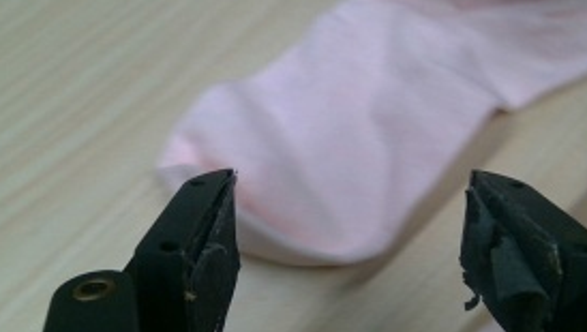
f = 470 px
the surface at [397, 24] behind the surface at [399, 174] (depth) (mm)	30
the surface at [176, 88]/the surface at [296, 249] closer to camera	surface at [296, 249]
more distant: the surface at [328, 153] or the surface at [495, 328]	surface at [328, 153]
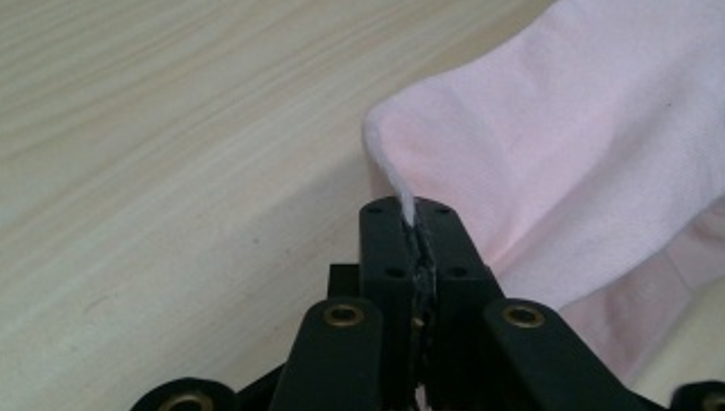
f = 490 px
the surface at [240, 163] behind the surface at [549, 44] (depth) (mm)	62
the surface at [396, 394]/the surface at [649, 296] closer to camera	surface at [396, 394]
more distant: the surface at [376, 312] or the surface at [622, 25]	surface at [622, 25]
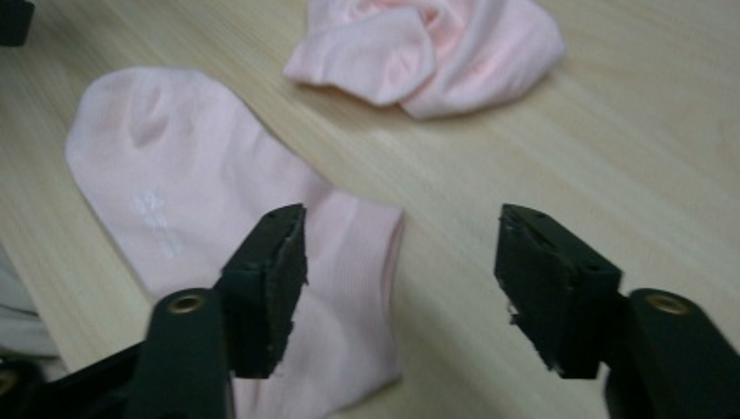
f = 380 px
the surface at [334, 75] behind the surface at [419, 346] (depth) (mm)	33
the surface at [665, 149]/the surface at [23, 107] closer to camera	surface at [665, 149]
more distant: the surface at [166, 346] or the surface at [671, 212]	surface at [671, 212]
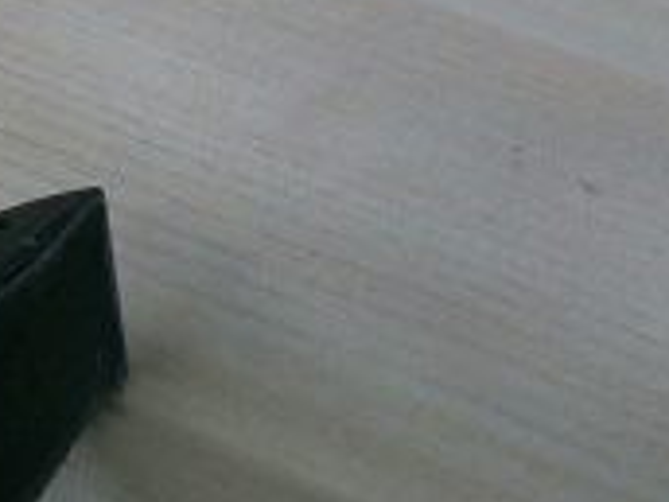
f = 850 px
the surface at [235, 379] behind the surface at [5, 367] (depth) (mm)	33
